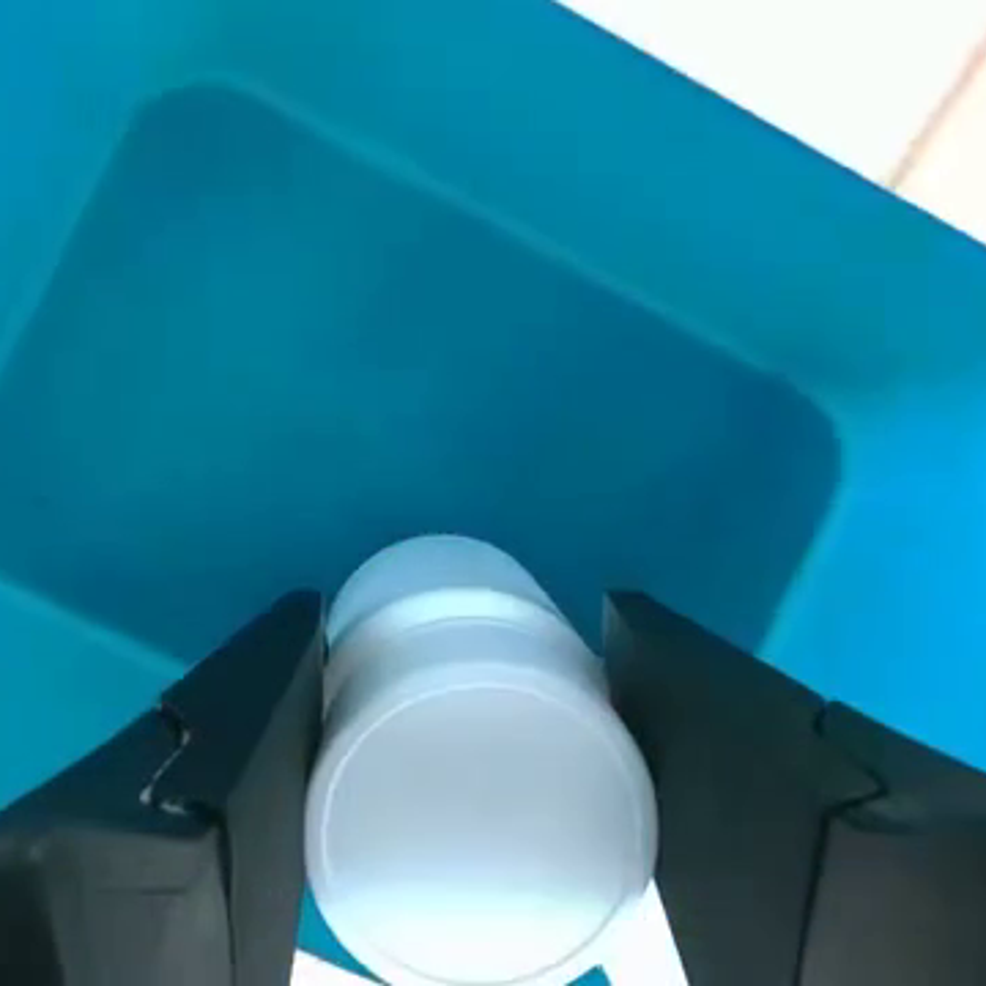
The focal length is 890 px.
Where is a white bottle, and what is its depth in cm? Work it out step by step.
Pixel: (477, 809)
Opposite edges: (319, 761), (642, 761)
Size in the image = 642 - 319 = 323 px
Real size: about 3.1 cm
Depth = focal length * real size / size in the image = 890 * 3.1 / 323 = 8.5 cm
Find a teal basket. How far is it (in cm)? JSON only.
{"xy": [267, 286], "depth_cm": 17.6}
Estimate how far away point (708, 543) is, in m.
0.19
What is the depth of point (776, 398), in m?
0.19
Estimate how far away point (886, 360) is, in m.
0.16
